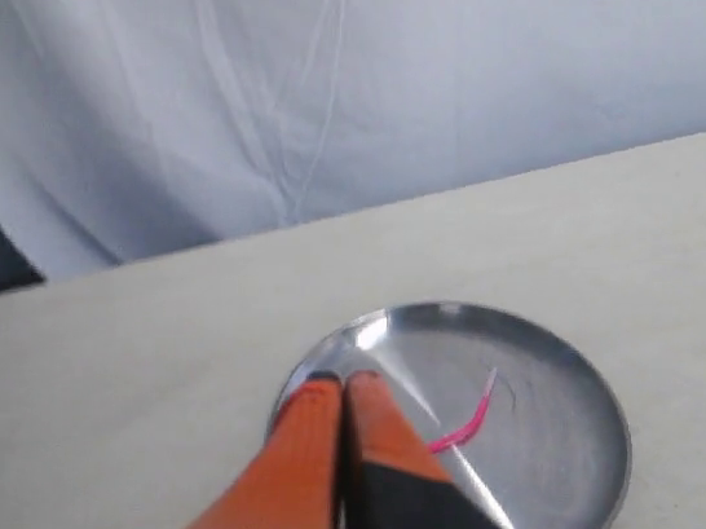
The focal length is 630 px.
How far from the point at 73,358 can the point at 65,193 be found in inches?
12.76

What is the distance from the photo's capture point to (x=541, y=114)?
899mm

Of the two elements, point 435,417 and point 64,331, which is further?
point 64,331

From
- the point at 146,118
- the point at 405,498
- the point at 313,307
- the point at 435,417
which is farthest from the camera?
the point at 146,118

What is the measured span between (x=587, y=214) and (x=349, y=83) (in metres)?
0.34

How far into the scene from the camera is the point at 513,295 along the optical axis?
2.027ft

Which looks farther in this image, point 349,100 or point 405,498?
point 349,100

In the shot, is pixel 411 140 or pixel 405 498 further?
pixel 411 140

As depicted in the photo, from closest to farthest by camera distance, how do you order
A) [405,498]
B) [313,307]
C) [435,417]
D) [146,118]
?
[405,498]
[435,417]
[313,307]
[146,118]

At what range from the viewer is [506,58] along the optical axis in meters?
0.84

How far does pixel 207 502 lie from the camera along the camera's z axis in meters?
0.47

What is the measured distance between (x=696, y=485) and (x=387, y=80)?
0.58 meters

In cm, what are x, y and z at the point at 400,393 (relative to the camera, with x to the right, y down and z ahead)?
(3.9, 10.6, 52.6)

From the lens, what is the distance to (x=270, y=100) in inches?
31.96

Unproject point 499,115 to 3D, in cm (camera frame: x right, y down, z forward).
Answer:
(20.4, -20.7, 88.6)

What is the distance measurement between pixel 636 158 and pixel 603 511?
52.3 cm

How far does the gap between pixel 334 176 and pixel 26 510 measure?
0.55 metres

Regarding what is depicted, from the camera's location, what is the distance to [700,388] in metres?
0.51

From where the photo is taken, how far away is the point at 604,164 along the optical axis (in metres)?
0.81

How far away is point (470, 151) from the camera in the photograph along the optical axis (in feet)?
2.98

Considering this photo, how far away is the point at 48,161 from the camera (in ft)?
2.69

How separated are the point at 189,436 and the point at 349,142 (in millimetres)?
479

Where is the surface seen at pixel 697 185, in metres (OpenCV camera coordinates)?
(0.397, -0.091, 0.746)
